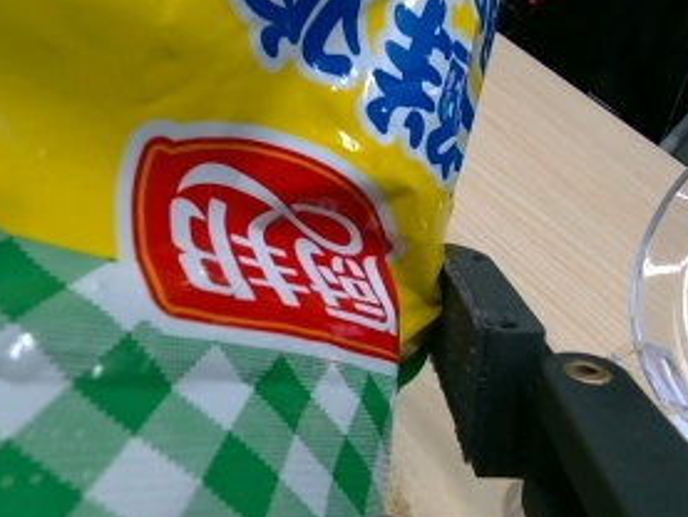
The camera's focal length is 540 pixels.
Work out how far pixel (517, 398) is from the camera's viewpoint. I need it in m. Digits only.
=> 0.080
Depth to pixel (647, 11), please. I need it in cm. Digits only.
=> 161.0
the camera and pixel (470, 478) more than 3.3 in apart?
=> Yes
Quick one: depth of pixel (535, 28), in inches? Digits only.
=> 74.5
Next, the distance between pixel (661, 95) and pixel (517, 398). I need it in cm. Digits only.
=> 196.5
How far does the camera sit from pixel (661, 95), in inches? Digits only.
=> 66.9
